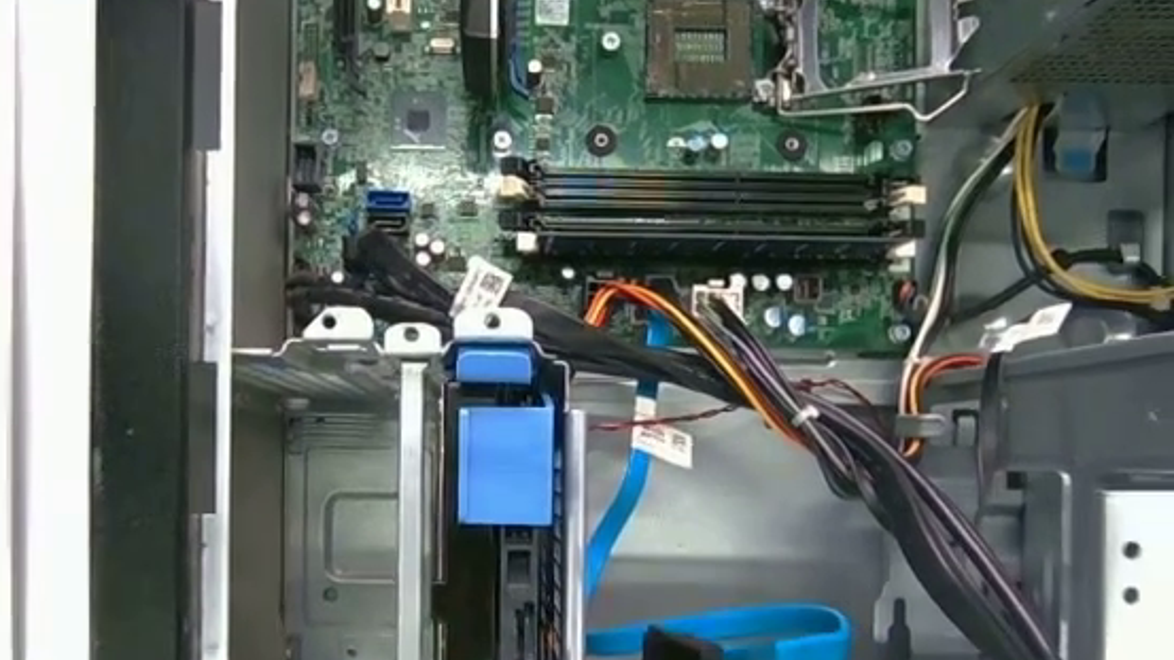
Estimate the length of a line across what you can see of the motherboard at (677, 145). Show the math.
Physical size ≈ 24.2 cm
Edges: (296, 145), (916, 145)
Size in pixels = 916 - 296 = 620 px
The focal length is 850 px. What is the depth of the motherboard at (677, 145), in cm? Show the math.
Distance from the camera = focal length * physical size / size in pixels = 850 * 24.2 / 620 = 33.2 cm
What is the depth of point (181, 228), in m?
0.17
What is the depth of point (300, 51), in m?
0.33
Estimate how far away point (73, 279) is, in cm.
16.9
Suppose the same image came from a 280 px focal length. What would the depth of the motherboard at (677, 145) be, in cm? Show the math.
Distance from the camera = focal length * physical size / size in pixels = 280 * 24.2 / 620 = 10.9 cm
